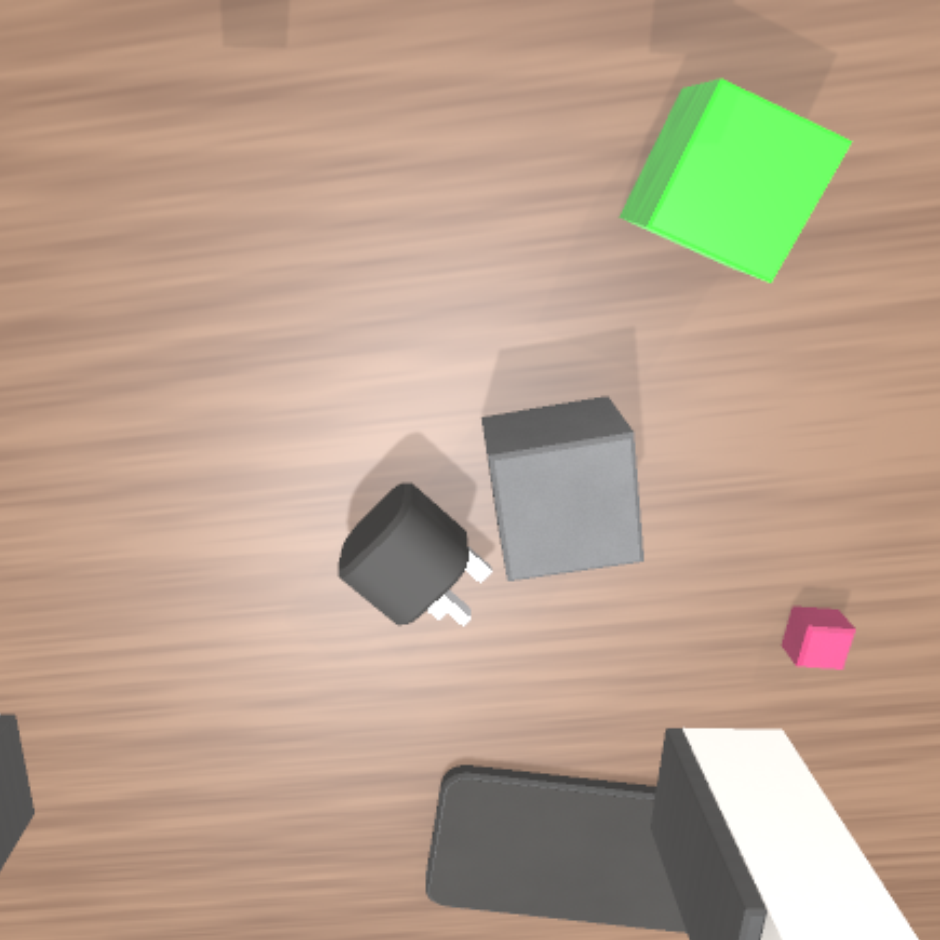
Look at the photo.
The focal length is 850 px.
Q: With a tolerance of 2 inches, is the gripper pointed at the cube near (x=733, y=178)?
[a] Yes
[b] No
A: b
Q: Quick check: fingertips to the cube near (x=565, y=489), along the approach axis, how far?
[a] 5.8 inches
[b] 11.5 inches
A: a
Q: quick check: the phone near (x=549, y=848) left or right of the tool tip
[a] right
[b] left
A: a
Q: Should the TCP slide left or right to align with the block near (x=817, y=638)?
[a] left
[b] right
A: b
Q: What planar move lines the claw up with the spot at (x=256, y=115), no forward motion?
[a] right: 1.6 inches, then up: 3.8 inches
[b] left: 1.6 inches, then up: 3.8 inches
[c] right: 1.6 inches, then down: 3.8 inches
[d] left: 1.6 inches, then down: 3.8 inches
A: b
Q: The cube near (x=565, y=489), left or right of the fingertips, and how much?
[a] right: 2.2 inches
[b] left: 2.2 inches
A: a
Q: Hey, is the hand aimed at the plug near (x=409, y=558) to within about 0.66 inches?
[a] Yes
[b] No
A: b
Q: Distance, please: fingertips to the spot at (x=528, y=549).
[a] 6.2 inches
[b] 3.9 inches
A: a
